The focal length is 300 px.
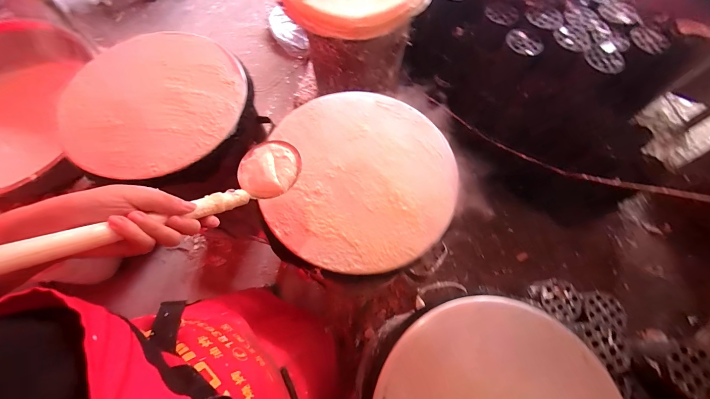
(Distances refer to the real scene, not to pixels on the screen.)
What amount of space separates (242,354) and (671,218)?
1.773m

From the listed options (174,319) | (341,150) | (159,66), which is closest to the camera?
(174,319)

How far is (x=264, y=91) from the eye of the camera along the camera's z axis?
1620mm

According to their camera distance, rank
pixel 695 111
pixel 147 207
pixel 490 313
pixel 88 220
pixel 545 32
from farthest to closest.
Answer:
pixel 695 111, pixel 545 32, pixel 490 313, pixel 147 207, pixel 88 220

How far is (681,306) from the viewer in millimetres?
1296

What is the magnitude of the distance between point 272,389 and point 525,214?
1.357 metres

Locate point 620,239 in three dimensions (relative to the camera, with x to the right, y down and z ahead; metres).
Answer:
(1.121, 0.170, 1.276)

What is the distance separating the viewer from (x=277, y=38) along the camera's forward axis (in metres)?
1.725

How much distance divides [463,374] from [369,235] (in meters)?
0.253

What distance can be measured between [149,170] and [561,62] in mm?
1089

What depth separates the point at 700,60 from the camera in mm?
939

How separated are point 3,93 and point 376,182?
112.0cm

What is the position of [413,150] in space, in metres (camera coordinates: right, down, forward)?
(0.116, -0.098, 0.601)

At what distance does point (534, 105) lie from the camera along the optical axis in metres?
0.990

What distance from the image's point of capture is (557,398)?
43.3 cm

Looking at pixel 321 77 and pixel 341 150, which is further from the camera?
pixel 321 77

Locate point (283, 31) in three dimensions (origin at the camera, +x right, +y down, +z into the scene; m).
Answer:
(-0.404, -0.945, 1.695)

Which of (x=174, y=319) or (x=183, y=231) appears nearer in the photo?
(x=183, y=231)

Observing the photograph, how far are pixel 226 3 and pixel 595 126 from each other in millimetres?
2005

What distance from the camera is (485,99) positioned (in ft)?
3.368

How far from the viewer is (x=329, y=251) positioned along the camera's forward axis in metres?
0.519

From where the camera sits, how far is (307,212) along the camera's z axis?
543 mm

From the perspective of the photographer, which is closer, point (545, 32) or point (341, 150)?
point (341, 150)
